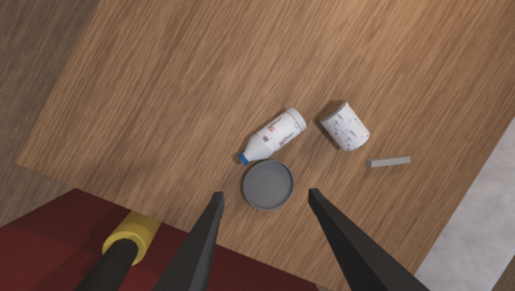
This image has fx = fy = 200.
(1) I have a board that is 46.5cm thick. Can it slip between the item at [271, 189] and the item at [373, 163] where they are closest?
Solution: No.
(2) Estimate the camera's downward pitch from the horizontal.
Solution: Approximately 76 degrees.
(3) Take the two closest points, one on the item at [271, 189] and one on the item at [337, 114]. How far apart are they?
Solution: Approximately 13.1cm.
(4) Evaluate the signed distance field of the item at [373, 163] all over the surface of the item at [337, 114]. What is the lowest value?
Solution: Approximately 8.5cm.
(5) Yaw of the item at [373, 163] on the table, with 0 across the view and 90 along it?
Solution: Approximately 3 degrees.
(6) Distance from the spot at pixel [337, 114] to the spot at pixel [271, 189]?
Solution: Approximately 24.2cm.
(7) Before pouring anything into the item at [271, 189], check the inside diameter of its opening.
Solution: Approximately 12.5cm.
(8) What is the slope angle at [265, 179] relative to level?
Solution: Approximately 0 degrees.
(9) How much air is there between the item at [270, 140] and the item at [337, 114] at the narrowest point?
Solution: Approximately 4.2cm.
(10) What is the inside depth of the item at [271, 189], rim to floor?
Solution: Approximately 1.6cm.
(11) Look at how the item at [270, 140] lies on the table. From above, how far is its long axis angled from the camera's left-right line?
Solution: Approximately 36 degrees.
